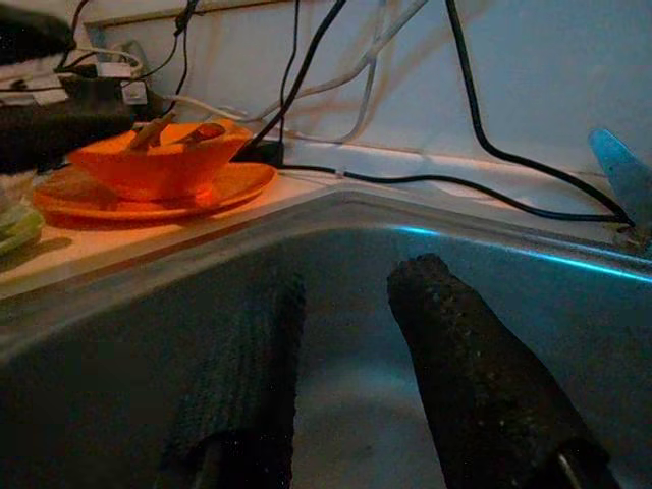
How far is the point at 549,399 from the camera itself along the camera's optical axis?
0.060 m

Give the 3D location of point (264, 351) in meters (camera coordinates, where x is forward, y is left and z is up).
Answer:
(0.068, 0.010, -0.019)

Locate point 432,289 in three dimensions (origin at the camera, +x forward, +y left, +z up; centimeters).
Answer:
(8.4, -2.2, -1.0)

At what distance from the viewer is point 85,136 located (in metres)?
0.198

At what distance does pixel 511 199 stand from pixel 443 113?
108 millimetres

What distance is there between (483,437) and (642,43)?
36.0cm

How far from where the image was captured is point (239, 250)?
0.306 m

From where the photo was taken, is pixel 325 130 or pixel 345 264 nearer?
pixel 345 264

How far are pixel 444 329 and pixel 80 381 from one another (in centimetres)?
22.2

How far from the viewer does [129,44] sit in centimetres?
72.4

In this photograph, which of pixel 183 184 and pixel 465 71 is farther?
pixel 183 184

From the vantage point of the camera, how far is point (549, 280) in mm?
287

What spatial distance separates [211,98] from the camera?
1.983ft

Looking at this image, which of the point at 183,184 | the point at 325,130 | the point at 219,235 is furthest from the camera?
the point at 325,130

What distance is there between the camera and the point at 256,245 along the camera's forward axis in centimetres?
31.7

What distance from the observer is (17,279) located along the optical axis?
0.813 feet

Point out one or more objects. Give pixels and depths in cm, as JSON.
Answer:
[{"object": "orange plate", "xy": [153, 210], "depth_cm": 36.5}]

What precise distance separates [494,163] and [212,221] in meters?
0.263
